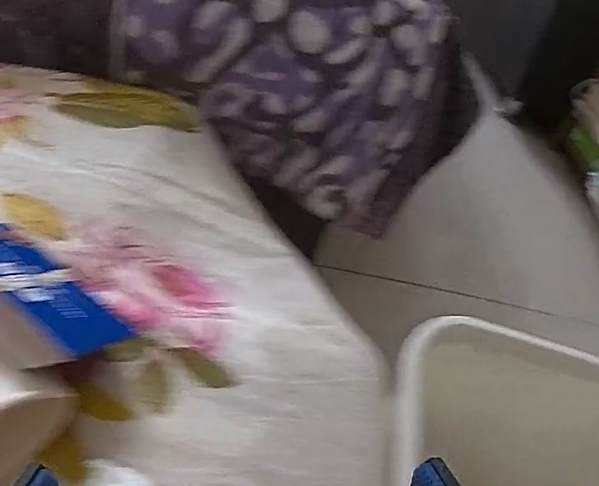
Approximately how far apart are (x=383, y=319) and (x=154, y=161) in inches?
15.27

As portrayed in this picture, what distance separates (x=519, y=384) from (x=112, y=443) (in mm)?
241

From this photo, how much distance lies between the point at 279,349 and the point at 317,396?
29mm

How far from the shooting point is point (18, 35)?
1.218 ft

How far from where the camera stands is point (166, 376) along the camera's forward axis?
0.213 meters

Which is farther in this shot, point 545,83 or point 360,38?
point 545,83

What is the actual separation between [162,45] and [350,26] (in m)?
0.153

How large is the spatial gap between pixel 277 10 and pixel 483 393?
12.80 inches

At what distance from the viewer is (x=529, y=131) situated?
3.773ft

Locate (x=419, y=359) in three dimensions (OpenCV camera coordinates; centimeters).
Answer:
(6.2, 5.7, 25.4)

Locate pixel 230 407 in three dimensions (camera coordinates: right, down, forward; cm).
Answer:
(-2.9, 7.0, 21.1)

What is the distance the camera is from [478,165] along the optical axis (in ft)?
3.117

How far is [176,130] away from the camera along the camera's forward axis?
1.155ft

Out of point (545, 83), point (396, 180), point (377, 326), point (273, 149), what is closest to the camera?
point (273, 149)

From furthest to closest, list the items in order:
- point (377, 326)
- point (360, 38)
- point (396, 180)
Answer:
1. point (377, 326)
2. point (396, 180)
3. point (360, 38)

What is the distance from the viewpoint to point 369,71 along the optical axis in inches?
15.86

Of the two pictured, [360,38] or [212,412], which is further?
[360,38]

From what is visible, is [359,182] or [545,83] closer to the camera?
[359,182]

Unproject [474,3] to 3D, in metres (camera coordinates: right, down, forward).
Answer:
(0.500, -0.685, 1.283)

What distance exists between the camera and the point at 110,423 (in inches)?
7.52

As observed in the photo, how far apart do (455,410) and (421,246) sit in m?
0.444

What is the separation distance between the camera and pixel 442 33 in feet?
1.477

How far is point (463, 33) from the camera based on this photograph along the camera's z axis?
4.442ft
